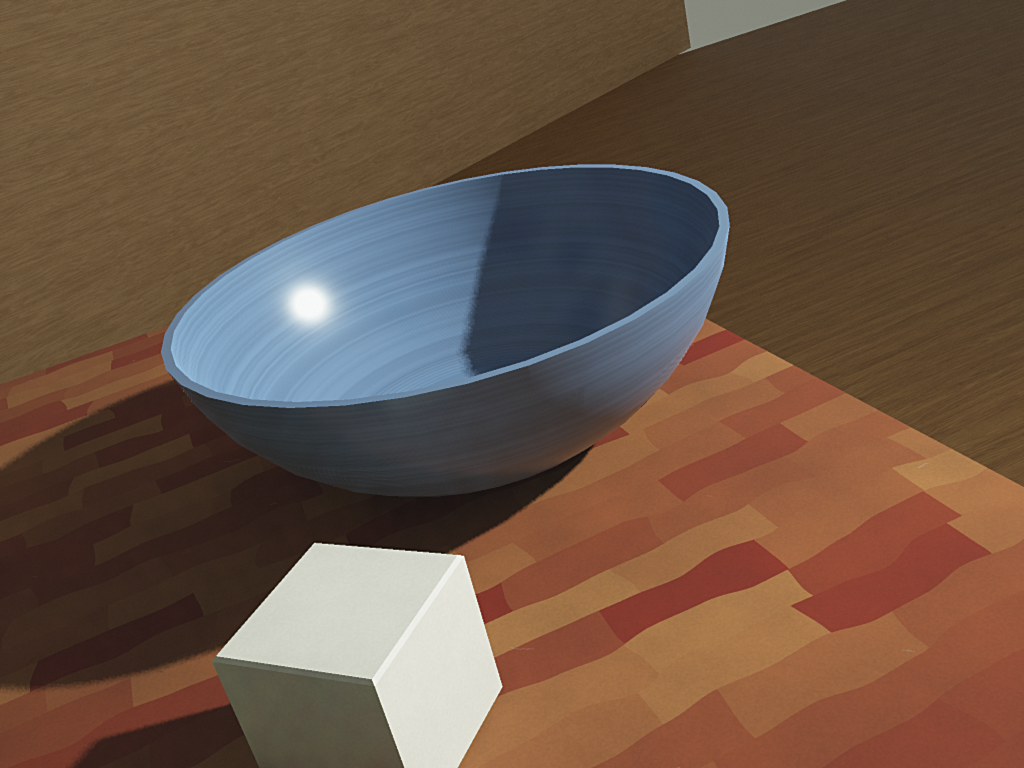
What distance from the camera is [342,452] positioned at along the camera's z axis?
285mm

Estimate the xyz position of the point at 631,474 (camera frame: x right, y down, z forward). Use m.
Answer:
(0.036, 0.027, 0.325)

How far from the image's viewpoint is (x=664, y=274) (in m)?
0.376

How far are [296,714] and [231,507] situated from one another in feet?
0.492

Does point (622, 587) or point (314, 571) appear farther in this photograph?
point (622, 587)

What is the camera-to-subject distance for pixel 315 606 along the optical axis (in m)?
0.232

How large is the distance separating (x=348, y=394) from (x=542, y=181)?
0.363ft

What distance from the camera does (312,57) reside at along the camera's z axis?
3595 millimetres

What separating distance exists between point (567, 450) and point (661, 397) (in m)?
0.069

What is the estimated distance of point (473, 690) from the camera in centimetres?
24.2

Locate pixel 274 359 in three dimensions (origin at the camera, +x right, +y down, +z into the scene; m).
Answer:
(-0.085, -0.009, 0.387)

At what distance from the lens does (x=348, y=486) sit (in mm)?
309

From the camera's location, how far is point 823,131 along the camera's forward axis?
3625 millimetres

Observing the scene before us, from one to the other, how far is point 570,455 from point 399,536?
0.189 ft

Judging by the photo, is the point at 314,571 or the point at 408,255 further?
the point at 408,255

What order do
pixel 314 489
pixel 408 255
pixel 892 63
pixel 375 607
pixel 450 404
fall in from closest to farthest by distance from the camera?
pixel 375 607
pixel 450 404
pixel 314 489
pixel 408 255
pixel 892 63

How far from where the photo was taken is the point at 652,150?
3.866m
